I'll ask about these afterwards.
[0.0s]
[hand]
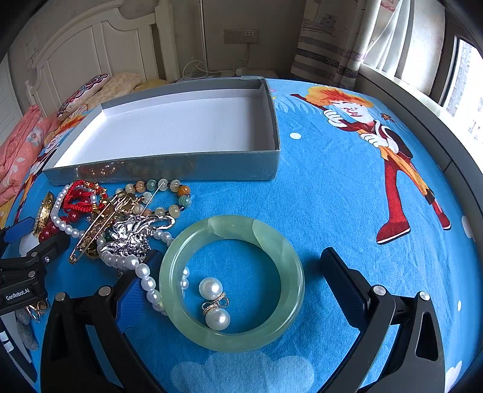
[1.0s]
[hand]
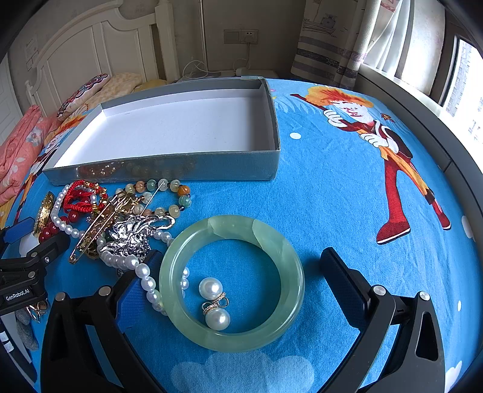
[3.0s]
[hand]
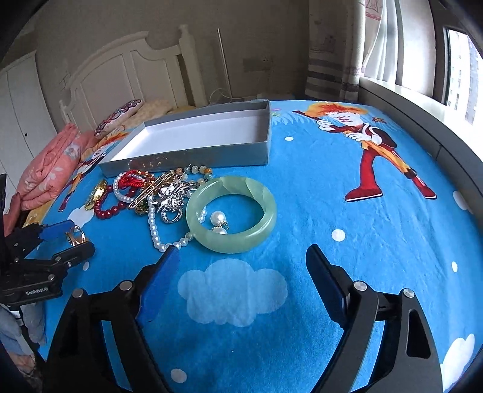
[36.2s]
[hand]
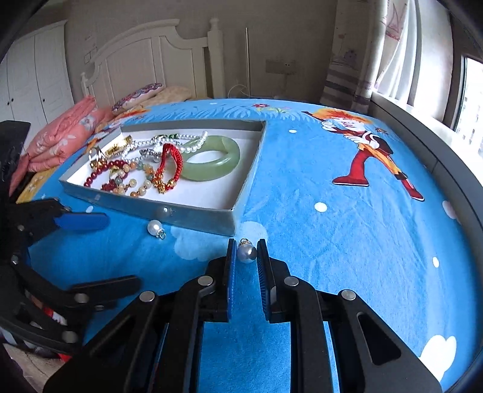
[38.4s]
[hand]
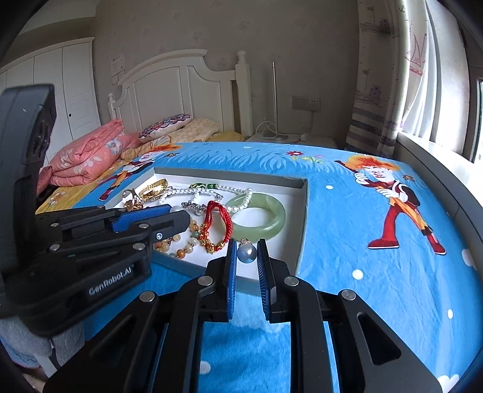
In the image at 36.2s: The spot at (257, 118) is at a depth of 33.2 centimeters.
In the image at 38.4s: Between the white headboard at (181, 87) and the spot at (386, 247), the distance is 142.6 centimeters.
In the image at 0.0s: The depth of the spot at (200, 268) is 10.9 centimeters.
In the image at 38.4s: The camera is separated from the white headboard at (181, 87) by 112.1 centimeters.
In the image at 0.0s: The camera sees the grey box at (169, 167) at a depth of 13.5 centimeters.
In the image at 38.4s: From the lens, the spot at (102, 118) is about 161.9 centimeters away.
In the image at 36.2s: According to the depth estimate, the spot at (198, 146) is 21.0 centimeters from the camera.
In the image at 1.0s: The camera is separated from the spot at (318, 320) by 8.7 centimeters.
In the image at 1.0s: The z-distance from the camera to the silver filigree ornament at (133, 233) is 11.1 centimeters.
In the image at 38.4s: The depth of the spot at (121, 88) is 132.4 centimeters.
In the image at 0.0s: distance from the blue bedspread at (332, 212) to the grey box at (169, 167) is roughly 13.0 centimeters
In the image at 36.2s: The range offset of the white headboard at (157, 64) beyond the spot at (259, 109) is 56.8 centimeters.
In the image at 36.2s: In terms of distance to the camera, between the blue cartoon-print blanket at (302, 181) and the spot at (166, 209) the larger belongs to the blue cartoon-print blanket at (302, 181).
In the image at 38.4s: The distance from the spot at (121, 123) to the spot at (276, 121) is 111.9 centimeters.
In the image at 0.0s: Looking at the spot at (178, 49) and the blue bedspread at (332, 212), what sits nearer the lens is the blue bedspread at (332, 212).
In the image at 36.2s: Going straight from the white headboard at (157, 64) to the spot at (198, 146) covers 127.0 centimeters.
